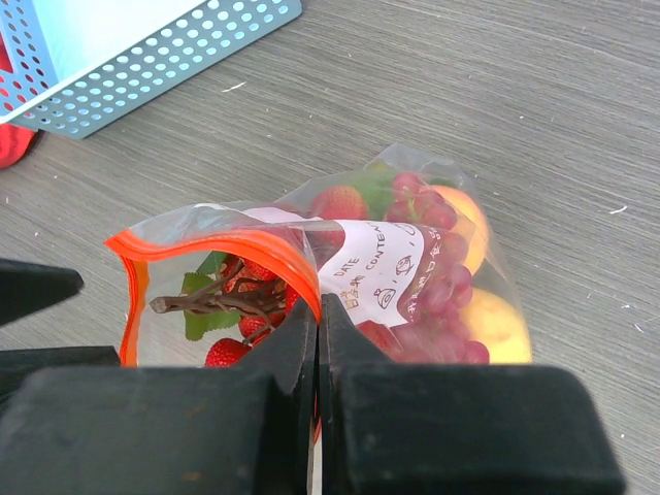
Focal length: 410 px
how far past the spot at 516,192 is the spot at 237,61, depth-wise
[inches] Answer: Around 2.4 inches
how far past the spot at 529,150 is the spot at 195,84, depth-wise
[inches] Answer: Around 2.9 inches
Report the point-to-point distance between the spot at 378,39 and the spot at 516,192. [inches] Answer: Around 7.0 inches
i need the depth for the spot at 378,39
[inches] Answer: Around 13.9 inches
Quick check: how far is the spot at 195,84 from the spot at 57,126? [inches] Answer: Around 5.4 inches
